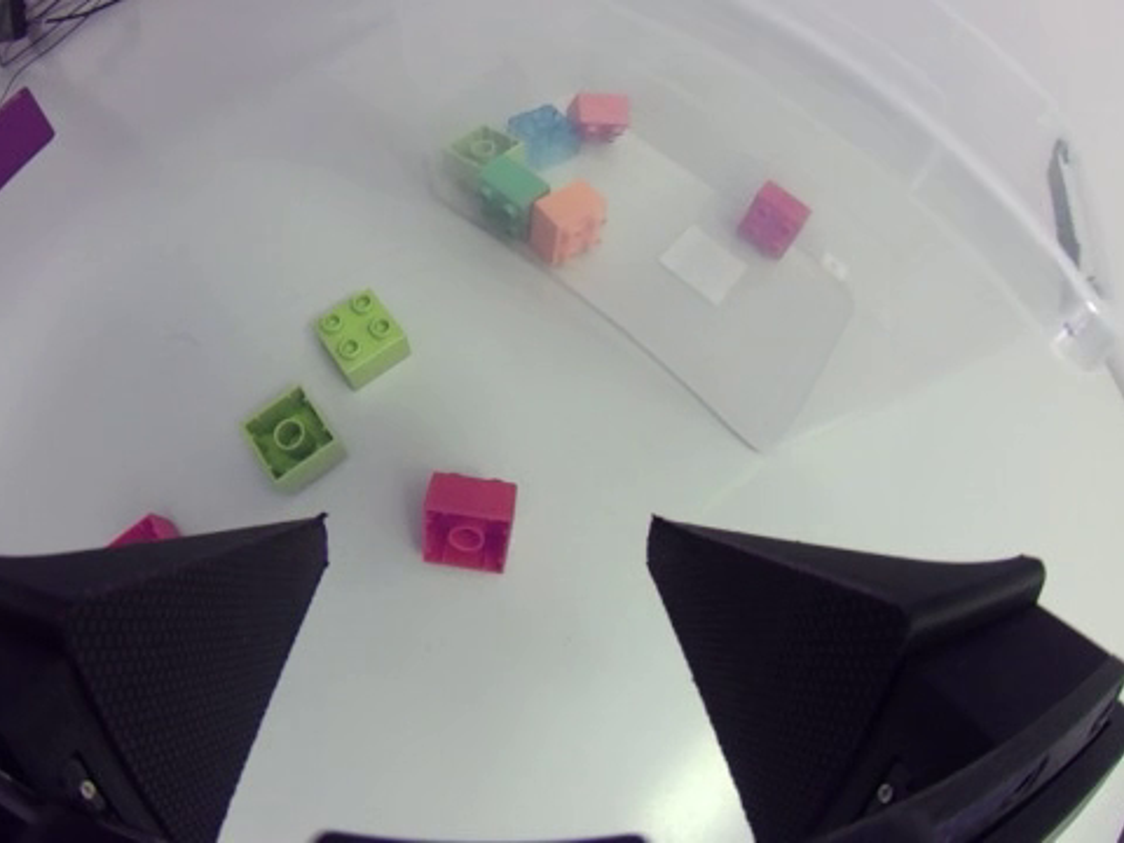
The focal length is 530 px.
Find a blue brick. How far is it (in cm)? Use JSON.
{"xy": [544, 127], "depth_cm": 17.3}
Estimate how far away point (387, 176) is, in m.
0.288
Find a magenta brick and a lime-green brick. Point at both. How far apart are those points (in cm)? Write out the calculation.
Magenta brick: at (471, 504), depth ≈ 18.3 cm
Lime-green brick: at (361, 336), depth ≈ 22.5 cm
Gap in the image plane ≈ 8.0 cm
Depth gap = 22.5 - 18.3 = 4.2 cm
Straight-line distance = √(gap in the image plane² + depth gap²) = √(8.0² + 4.2²) = 9.0 cm
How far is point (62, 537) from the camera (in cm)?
19.9
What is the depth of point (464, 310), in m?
0.253
